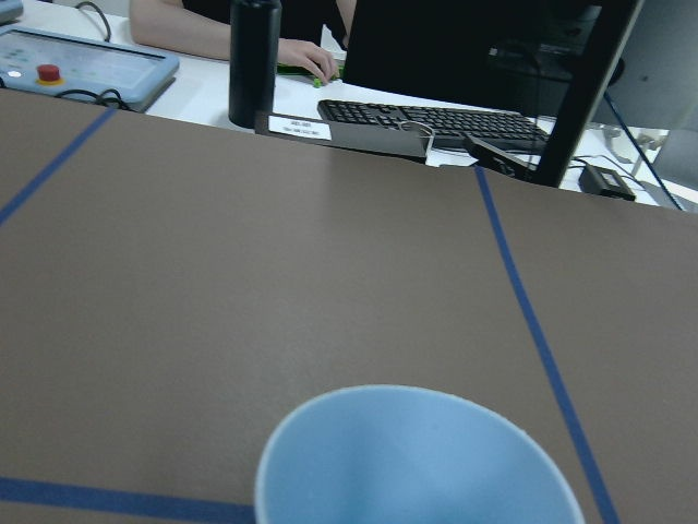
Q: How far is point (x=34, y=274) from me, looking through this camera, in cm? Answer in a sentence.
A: From the viewpoint of this photo, point (x=34, y=274) is 32.7 cm away.
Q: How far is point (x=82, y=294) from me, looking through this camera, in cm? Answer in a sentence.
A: From the viewpoint of this photo, point (x=82, y=294) is 32.1 cm away.
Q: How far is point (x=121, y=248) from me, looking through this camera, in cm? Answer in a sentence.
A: From the viewpoint of this photo, point (x=121, y=248) is 36.2 cm away.
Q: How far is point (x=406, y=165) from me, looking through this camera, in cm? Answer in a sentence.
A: From the viewpoint of this photo, point (x=406, y=165) is 54.9 cm away.
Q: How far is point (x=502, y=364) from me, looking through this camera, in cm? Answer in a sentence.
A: From the viewpoint of this photo, point (x=502, y=364) is 34.1 cm away.
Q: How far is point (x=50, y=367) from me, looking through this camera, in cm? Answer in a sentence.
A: From the viewpoint of this photo, point (x=50, y=367) is 27.6 cm away.
